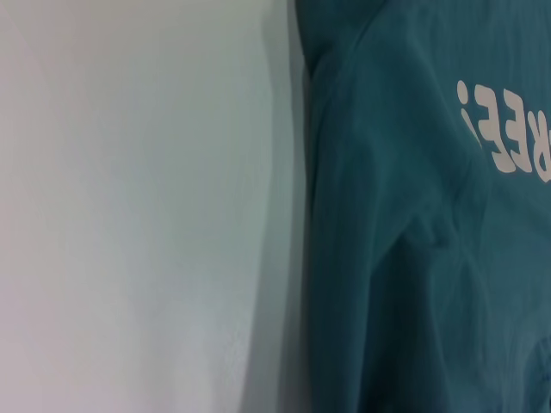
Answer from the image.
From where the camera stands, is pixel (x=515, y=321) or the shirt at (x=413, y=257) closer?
The shirt at (x=413, y=257).
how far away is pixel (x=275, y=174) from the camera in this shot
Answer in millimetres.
189 millimetres.
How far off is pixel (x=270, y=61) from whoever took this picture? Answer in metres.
0.193 metres.
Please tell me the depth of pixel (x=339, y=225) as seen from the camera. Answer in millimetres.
188 millimetres.
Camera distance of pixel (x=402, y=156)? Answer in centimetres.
22.4 centimetres.
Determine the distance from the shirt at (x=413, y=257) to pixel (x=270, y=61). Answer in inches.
3.8 inches.
